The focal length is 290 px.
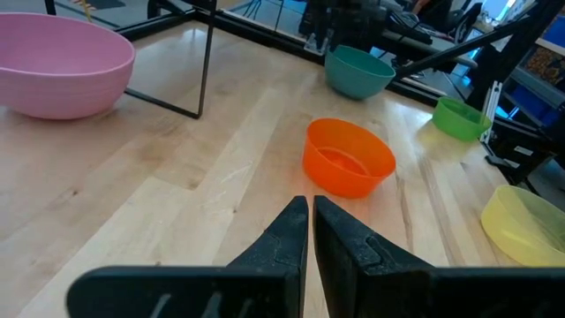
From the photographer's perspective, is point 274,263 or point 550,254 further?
point 550,254

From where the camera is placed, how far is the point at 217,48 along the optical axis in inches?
23.44

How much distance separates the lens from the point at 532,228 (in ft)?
1.255

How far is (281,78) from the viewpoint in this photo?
566 millimetres

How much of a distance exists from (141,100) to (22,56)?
12.1cm

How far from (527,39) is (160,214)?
80.9 centimetres

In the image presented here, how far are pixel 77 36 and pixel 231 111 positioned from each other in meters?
0.200

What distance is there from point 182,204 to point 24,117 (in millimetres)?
187

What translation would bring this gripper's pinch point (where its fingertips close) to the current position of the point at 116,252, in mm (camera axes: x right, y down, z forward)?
(-133, 47, 98)

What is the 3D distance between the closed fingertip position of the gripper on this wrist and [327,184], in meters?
0.222

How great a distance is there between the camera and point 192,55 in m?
0.523

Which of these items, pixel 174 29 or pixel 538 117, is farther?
pixel 538 117

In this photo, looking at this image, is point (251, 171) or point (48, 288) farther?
point (251, 171)

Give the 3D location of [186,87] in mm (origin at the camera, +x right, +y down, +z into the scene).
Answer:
(-146, -110, 423)

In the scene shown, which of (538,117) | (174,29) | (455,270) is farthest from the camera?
(538,117)

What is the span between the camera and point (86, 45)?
33.7 cm

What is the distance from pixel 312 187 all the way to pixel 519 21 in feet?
2.114

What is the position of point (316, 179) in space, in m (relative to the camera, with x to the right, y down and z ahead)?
(0.037, 0.021, 0.335)

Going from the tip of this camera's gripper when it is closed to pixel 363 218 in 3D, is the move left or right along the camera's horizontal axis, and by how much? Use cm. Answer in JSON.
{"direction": "right", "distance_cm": 7.7}

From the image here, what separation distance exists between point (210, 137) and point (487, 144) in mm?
595

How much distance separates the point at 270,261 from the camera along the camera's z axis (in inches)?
2.35

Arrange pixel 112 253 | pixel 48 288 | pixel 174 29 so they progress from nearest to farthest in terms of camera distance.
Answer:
1. pixel 48 288
2. pixel 112 253
3. pixel 174 29

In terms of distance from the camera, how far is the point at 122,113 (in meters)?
0.332

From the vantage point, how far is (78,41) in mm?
334

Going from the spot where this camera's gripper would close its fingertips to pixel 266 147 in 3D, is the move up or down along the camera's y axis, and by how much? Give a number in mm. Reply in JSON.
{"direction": "up", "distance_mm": 38}

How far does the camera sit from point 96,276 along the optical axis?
0.034m

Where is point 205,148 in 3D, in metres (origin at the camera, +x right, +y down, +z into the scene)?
(-0.091, -0.015, 0.326)
